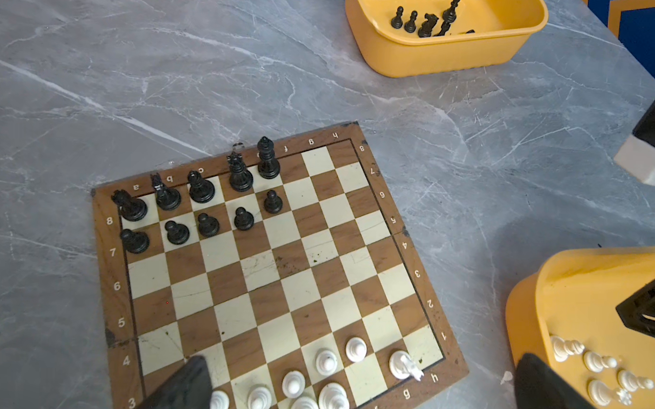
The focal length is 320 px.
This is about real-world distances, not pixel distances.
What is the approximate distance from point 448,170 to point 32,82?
0.420m

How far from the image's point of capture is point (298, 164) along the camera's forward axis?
311 millimetres

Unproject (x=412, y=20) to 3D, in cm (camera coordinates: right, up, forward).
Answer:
(11.1, 22.5, 40.0)

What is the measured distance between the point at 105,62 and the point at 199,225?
8.42 inches

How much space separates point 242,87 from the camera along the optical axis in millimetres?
358

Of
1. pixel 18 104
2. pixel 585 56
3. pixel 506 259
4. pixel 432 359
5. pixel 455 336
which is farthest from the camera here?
pixel 585 56

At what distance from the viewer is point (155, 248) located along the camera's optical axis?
0.898 ft

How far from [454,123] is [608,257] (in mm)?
197

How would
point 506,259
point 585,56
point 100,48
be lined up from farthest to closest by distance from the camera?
point 585,56, point 100,48, point 506,259

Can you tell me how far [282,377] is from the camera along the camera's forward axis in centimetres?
24.4

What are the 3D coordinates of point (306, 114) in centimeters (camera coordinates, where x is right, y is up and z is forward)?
(-2.1, 9.2, 35.2)

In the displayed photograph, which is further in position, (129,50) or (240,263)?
(129,50)

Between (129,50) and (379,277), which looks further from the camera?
(129,50)

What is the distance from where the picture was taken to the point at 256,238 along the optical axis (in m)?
0.281

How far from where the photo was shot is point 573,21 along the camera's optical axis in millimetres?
463

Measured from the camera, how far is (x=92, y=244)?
0.287 metres

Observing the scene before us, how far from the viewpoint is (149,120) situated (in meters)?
0.334

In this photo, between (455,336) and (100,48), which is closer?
(455,336)

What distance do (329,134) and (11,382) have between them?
0.289m

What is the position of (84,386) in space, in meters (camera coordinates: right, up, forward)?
(-0.166, -0.118, 0.251)

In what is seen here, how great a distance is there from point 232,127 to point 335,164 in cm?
11.2

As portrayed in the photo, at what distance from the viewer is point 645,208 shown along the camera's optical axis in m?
0.343

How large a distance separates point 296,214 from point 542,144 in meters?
0.310
